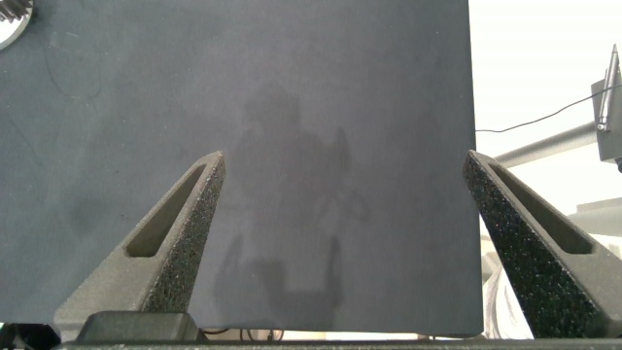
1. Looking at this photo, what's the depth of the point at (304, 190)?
~35.0 centimetres
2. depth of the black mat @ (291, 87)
~37.1 centimetres
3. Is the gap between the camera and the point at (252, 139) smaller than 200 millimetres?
nope
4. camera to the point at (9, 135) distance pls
~30.0 centimetres
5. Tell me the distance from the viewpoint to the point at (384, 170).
~37.5 centimetres
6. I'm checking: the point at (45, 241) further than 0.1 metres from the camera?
yep
